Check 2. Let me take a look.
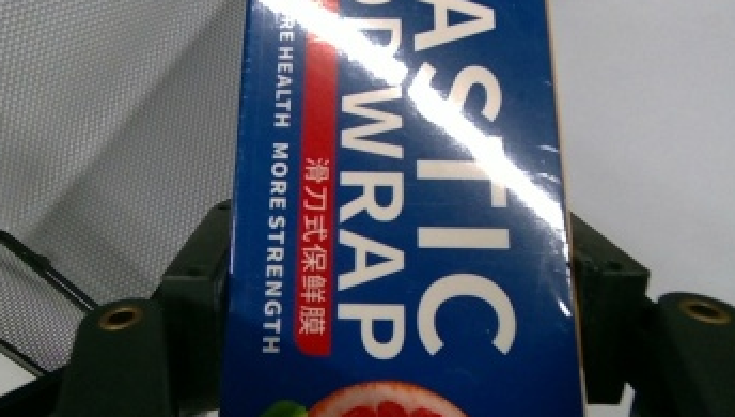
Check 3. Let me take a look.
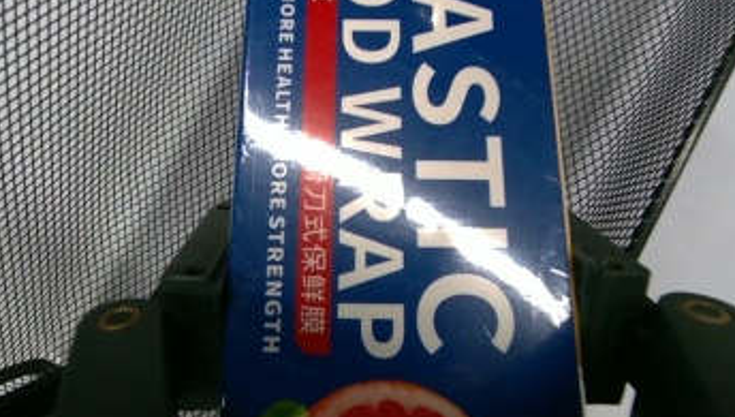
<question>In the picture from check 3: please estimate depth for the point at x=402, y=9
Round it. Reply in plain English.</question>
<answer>7 cm.</answer>
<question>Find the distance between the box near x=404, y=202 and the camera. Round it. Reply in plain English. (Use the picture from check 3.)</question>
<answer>Approximately 6 cm.</answer>
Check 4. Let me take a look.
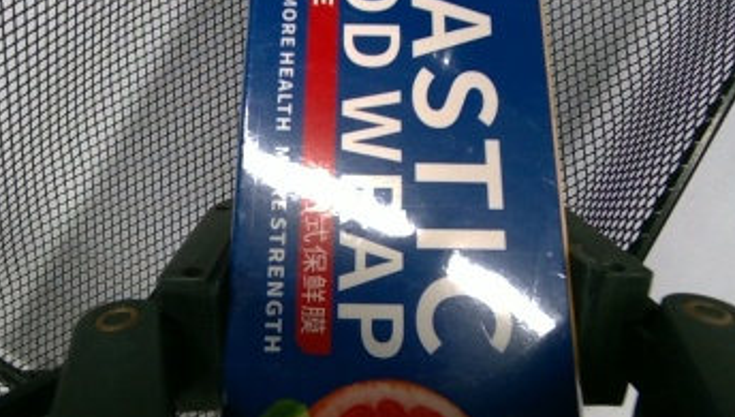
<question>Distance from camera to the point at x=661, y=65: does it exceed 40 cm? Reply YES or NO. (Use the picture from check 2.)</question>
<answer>NO</answer>
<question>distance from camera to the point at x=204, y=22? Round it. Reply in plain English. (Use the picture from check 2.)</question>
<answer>32 cm, roughly.</answer>
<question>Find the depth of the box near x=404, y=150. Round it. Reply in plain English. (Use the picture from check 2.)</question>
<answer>Somewhere near 6 cm.</answer>
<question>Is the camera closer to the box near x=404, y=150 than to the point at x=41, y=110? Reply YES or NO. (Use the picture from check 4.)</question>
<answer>YES</answer>
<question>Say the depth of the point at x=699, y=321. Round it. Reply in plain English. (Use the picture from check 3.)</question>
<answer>The depth is 7 cm.</answer>
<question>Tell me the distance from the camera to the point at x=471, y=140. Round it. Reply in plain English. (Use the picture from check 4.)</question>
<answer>Approximately 6 cm.</answer>
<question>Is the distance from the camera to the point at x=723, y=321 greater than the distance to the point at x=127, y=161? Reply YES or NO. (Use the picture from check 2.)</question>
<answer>NO</answer>
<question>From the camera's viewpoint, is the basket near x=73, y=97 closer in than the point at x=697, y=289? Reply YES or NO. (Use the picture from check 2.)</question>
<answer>NO</answer>
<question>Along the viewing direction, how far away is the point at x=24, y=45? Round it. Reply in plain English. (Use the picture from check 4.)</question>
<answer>The point at x=24, y=45 sits about 18 cm away.</answer>
